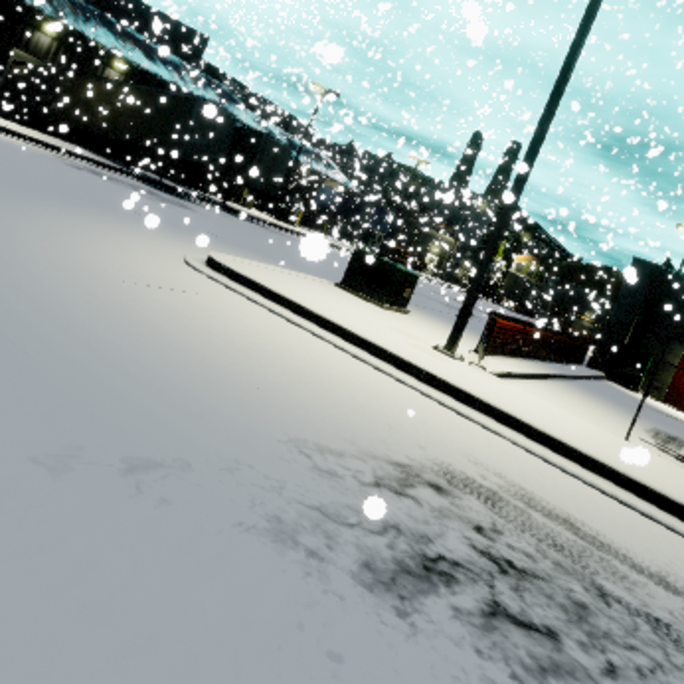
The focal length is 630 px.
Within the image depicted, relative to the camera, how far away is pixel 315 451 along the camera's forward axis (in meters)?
5.16

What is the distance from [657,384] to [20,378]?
2553 centimetres

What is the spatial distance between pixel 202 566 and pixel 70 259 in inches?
237

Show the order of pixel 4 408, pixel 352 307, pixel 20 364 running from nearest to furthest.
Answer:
1. pixel 4 408
2. pixel 20 364
3. pixel 352 307

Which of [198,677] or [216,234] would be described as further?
[216,234]

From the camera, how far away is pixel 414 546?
430 cm

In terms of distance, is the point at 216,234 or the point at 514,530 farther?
the point at 216,234

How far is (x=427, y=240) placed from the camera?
73.4 meters

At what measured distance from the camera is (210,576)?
10.3ft

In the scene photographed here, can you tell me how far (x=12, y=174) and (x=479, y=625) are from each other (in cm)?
1361

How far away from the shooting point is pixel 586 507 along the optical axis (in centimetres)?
684

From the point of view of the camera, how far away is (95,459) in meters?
3.71

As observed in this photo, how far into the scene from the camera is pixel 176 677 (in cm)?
252

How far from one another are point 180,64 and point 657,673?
45.3 m

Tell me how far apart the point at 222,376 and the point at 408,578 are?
2.82 meters

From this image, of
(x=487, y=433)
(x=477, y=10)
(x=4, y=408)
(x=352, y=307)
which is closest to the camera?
(x=4, y=408)

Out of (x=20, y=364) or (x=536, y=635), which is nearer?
(x=536, y=635)

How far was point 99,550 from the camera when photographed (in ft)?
9.79

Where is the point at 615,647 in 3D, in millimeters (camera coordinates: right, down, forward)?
(1667, 1807, 4129)

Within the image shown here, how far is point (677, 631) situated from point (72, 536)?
4.09m

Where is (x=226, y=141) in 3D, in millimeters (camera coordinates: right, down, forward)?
(-5507, -9639, 29184)

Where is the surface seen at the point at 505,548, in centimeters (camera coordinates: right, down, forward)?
(120, 146, 488)

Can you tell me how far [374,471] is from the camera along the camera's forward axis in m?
5.28
